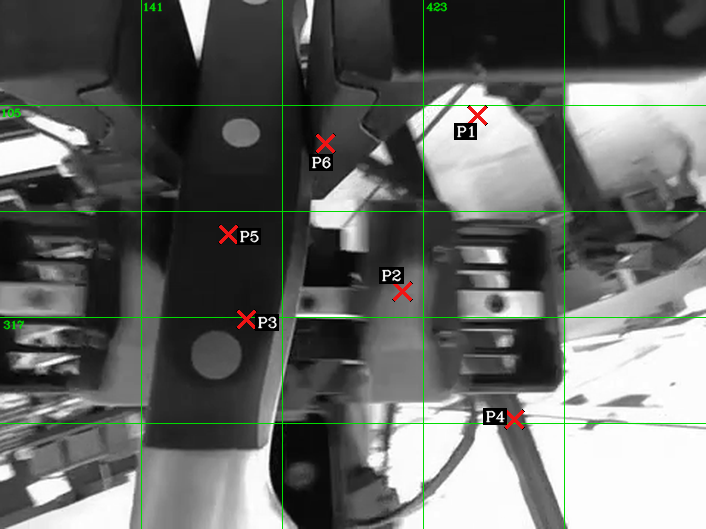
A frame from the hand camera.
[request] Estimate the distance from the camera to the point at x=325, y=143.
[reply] around 7.6 centimetres
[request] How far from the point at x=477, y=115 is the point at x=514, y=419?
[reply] around 317.0 centimetres
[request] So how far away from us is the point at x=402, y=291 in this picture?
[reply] around 13.8 centimetres
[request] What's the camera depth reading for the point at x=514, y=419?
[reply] around 59.1 centimetres
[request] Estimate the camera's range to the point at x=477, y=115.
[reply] around 343.3 centimetres
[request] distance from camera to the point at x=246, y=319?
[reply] around 7.2 centimetres
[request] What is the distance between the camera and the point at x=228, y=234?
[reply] around 7.4 centimetres
